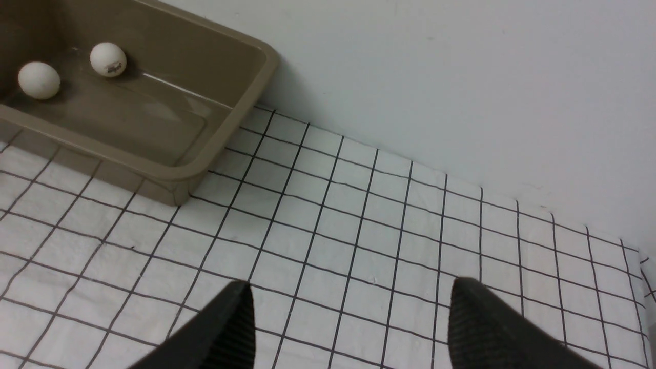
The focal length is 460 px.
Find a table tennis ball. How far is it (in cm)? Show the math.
Pixel: (108, 59)
Edge pixels: (108, 42), (108, 76)
Size in the image = 76 - 42 = 34 px
Physical size ≈ 4.0 cm
Distance = focal length · physical size / size in the image = 460 · 4.0 / 34 = 54.1 cm
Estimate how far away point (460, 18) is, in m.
0.47
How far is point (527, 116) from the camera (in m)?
0.52
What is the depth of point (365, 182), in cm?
57.5
